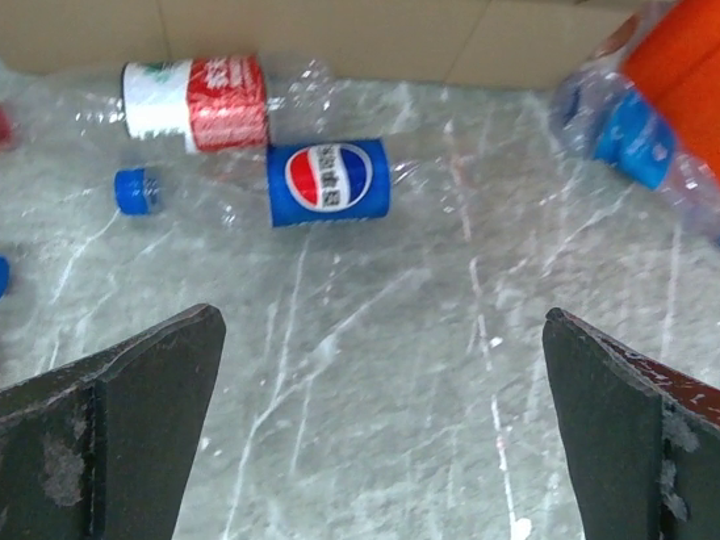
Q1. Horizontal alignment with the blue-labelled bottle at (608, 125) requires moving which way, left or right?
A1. Right.

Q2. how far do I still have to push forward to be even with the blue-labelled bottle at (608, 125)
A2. 0.276 meters.

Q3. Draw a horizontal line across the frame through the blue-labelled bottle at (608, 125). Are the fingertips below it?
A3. Yes.

